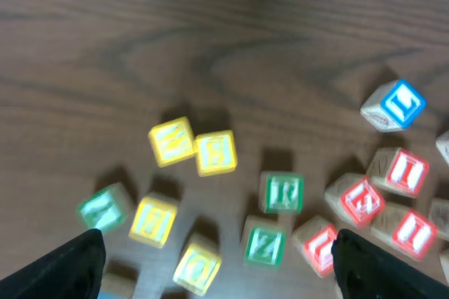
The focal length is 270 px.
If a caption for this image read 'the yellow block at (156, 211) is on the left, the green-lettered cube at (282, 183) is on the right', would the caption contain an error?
no
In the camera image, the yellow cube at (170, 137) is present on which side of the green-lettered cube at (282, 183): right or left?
left
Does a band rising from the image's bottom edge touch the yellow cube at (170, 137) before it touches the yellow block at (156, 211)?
no
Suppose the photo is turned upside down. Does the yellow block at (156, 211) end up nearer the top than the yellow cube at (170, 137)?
yes
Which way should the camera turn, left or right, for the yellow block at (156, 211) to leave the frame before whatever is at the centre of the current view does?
right
